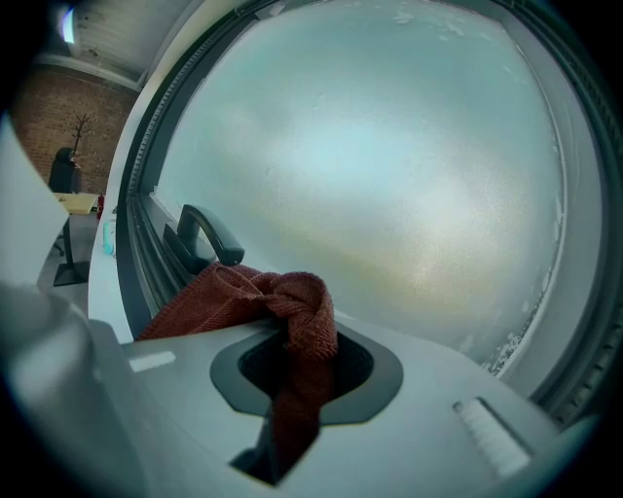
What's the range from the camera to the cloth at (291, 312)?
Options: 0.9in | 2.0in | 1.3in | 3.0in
3.0in
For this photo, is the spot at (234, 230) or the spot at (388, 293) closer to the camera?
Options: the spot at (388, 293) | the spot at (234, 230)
the spot at (388, 293)
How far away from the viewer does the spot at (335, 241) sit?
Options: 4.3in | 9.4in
4.3in
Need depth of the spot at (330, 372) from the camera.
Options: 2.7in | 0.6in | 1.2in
2.7in
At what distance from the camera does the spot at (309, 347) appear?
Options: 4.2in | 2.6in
2.6in
